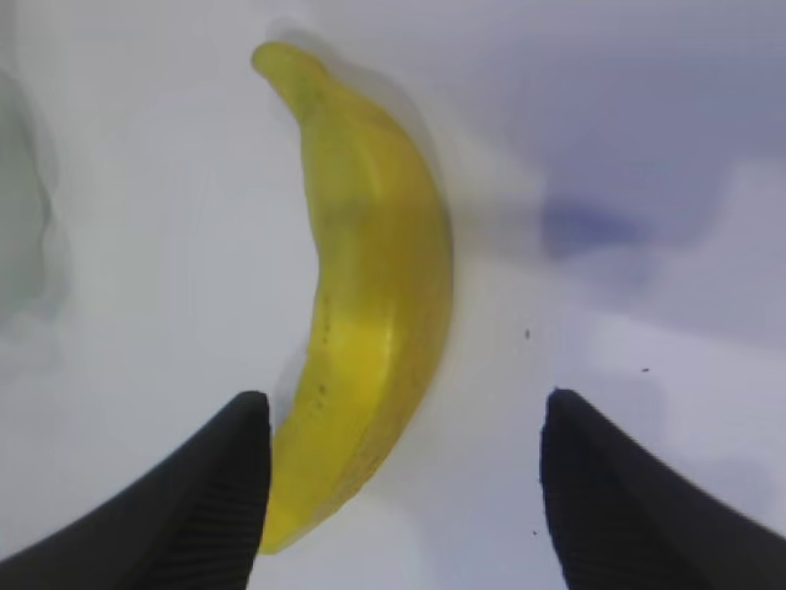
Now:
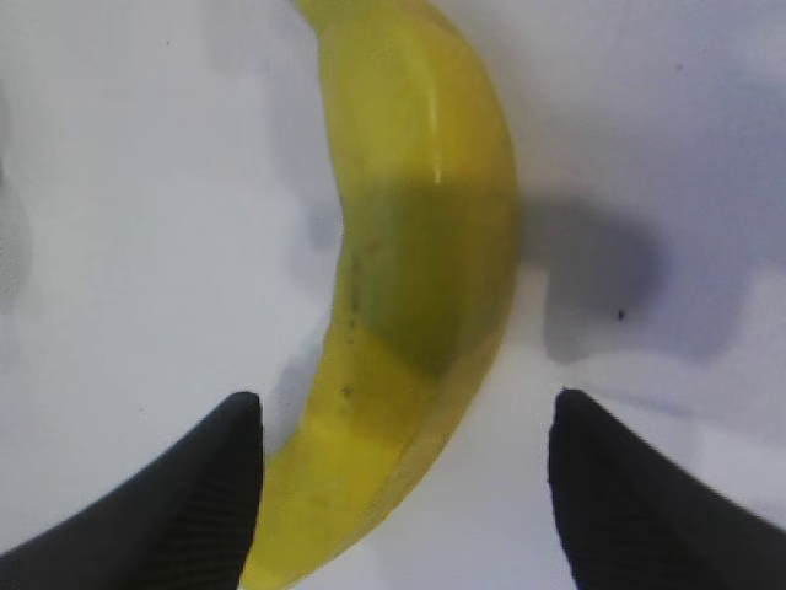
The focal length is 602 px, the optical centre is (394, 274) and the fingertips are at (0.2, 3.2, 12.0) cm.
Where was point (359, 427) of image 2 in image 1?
[332, 417]
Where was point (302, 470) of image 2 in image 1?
[292, 450]
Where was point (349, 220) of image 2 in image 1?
[322, 265]
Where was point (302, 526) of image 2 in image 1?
[293, 494]
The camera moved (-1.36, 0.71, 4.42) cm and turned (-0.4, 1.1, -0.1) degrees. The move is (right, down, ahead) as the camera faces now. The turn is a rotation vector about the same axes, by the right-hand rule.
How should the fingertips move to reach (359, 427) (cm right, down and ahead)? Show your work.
Match in image 1: (332, 417)
Lens distortion: small
Without the rotation = (332, 417) rotated by (0.4, -1.1, 0.1) degrees = (320, 413)
Disparity in x = 320 - 359 = -39 px
Pixels from centre = 320 - 394 = -74 px
Depth = (focal length · move right - pixels from centre · move ahead) / disparity = (602 · (-1.36) - (-74) · 4.42) / (-39) = (-818.72 - (-327.08)) / (-39) = -491.64 / (-39) = 12.6 cm
Right of the camera = (x - centre x) · depth / focal length = (359 - 394) · 12.6 / 602 = -0.7 cm
Down from the camera = (y - centre y) · depth / focal length = (427 - 274) · 12.6 / 602 = 3.2 cm
From the fingertips = (right, down, depth) - fingertips = (-0.7, 3.2, 12.6) - (0.2, 3.2, 12.0) = (-0.9, 0.0, 0.6) cm
Would closing now pinch that exact spot? maybe
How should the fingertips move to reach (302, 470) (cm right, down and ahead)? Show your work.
Match in image 1: (292, 450)
Lens distortion: small
Without the rotation = (292, 450) rotated by (0.4, -1.1, 0.1) degrees = (280, 446)
Disparity in y = 446 - 470 = -24 px
Pixels from centre = 446 - 274 = 172 px
Depth = (focal length · move down - pixels from centre · move ahead) / disparity = (602 · 0.71 - 172 · 4.42) / (-24) = (427.42 - 760.24) / (-24) = -332.82 / (-24) = 13.9 cm
Right of the camera = (x - centre x) · depth / focal length = (302 - 394) · 13.9 / 602 = -2.1 cm
Down from the camera = (y - centre y) · depth / focal length = (470 - 274) · 13.9 / 602 = 4.5 cm
From the fingertips = (right, down, depth) - fingertips = (-2.1, 4.5, 13.9) - (0.2, 3.2, 12.0) = (-2.3, 1.3, 1.9) cm
Would closing now pinch that exact spot? no
